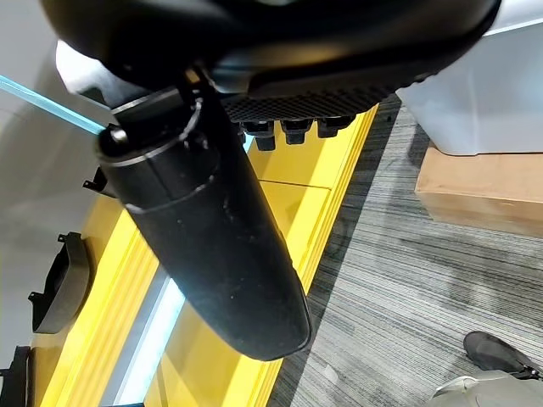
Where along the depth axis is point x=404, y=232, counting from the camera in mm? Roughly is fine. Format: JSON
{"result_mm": 706}
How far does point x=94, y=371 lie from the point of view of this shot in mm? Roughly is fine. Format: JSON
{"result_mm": 391}
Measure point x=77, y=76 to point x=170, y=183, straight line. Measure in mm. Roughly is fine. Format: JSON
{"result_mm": 38}
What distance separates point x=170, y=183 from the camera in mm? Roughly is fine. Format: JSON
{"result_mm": 62}
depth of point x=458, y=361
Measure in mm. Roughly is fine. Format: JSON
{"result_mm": 543}
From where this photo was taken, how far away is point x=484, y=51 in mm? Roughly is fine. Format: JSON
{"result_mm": 279}
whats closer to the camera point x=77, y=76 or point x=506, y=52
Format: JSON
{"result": "point x=77, y=76"}
